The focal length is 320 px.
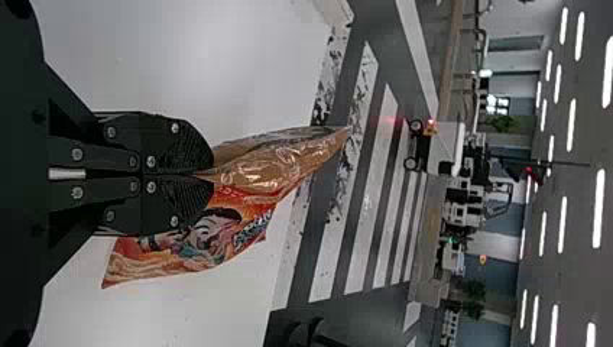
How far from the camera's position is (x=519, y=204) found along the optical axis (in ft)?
43.670

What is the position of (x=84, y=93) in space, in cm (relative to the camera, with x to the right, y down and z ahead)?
(-21.0, -7.3, 28.8)

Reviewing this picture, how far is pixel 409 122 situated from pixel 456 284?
37.678 ft

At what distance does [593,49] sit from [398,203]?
235.81 inches

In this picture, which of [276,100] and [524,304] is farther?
[524,304]

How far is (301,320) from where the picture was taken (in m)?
2.338

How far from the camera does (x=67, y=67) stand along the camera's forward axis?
0.902ft

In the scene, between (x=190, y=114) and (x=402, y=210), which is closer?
(x=190, y=114)

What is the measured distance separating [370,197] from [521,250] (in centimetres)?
1260.8

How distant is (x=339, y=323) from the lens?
299.3cm

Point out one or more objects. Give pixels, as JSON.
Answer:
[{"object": "snack bag", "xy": [271, 169]}]

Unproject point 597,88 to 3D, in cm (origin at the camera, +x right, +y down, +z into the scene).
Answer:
(541.4, -157.5, 589.4)

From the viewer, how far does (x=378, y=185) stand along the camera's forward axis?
11.639ft

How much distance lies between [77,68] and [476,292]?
15288 millimetres

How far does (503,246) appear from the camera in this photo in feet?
43.394

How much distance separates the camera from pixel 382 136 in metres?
3.487

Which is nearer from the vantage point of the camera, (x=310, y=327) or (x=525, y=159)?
(x=310, y=327)

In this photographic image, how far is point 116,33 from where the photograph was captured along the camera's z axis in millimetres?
305
